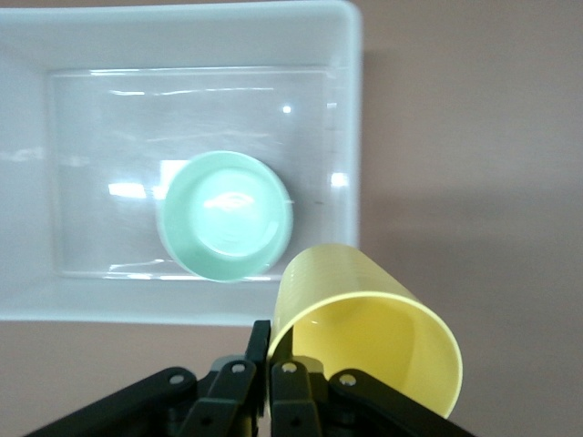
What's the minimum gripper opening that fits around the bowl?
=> I'd estimate 12.6 cm.
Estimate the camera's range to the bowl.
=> Depth: 36.6 cm.
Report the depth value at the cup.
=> I'd say 20.8 cm.
